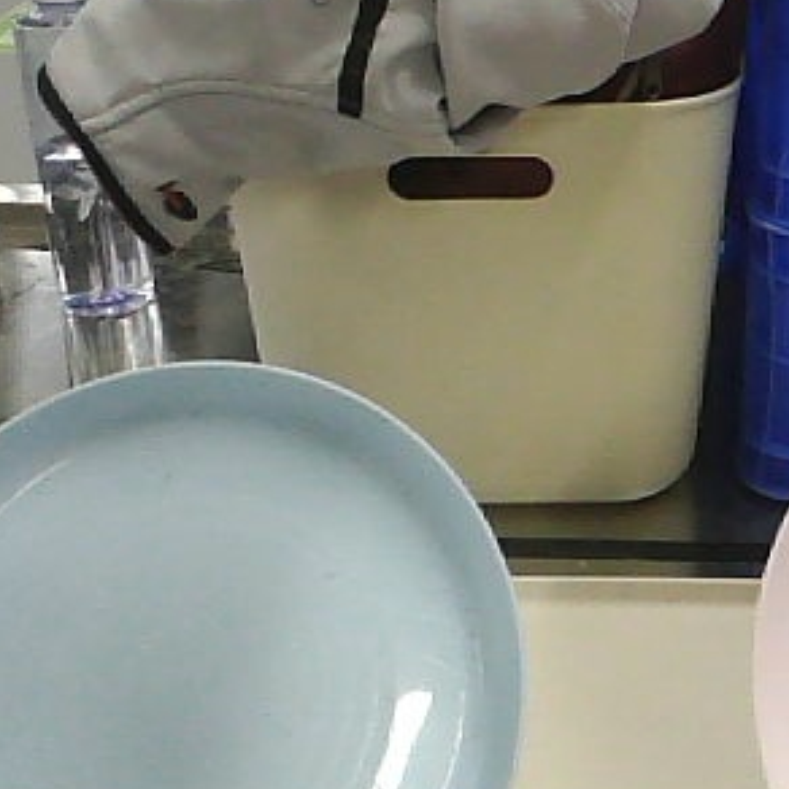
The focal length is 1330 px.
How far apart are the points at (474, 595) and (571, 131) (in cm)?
26.4
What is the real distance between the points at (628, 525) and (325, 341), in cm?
18.7
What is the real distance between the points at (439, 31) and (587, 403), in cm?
24.4
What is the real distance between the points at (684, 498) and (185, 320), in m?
0.383
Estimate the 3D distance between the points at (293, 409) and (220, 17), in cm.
17.0
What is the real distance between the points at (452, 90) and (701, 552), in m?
0.298
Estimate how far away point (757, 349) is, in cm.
70.2
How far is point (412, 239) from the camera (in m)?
0.628
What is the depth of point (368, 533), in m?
0.399
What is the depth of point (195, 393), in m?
0.397
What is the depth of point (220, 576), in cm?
38.9
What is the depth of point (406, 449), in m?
0.397
